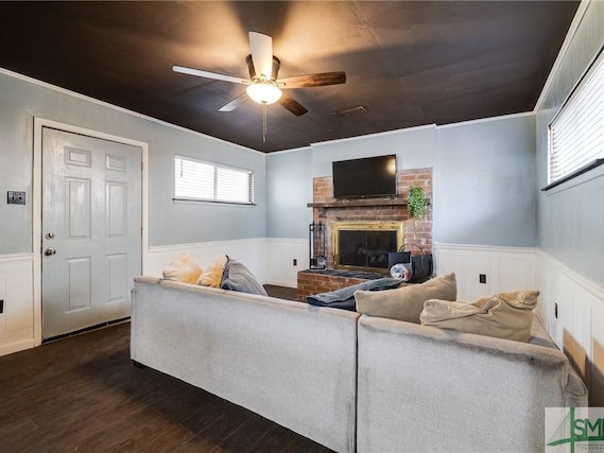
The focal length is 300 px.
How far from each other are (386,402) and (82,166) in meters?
3.51

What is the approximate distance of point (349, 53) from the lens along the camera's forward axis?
2.30m

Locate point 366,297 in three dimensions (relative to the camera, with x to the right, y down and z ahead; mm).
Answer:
(314, 342, 1438)

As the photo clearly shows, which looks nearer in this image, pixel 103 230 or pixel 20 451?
pixel 20 451

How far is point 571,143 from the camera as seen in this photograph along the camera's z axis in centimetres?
206

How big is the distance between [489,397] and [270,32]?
2.38m

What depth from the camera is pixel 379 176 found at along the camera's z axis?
13.9ft

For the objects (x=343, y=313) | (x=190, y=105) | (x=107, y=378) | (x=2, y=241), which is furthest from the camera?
(x=190, y=105)

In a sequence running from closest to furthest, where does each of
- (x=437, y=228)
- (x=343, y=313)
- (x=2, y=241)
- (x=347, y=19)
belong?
(x=343, y=313) → (x=347, y=19) → (x=2, y=241) → (x=437, y=228)

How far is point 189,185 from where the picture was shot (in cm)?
435

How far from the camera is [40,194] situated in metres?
2.90

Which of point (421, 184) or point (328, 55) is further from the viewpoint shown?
point (421, 184)

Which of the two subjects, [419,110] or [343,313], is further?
[419,110]

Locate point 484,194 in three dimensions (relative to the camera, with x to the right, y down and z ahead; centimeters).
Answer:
(231, -40, 372)

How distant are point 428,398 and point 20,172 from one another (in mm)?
3594

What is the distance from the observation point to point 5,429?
175cm

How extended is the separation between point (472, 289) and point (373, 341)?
308 centimetres

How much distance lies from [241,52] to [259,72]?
0.26 metres

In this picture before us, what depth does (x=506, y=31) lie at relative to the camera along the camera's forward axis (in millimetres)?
1969

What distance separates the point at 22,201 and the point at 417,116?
4.14 m

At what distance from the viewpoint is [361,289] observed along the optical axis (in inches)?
63.9

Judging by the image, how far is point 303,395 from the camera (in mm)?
1515

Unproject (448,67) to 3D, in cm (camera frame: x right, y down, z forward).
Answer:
(122, -132, 245)
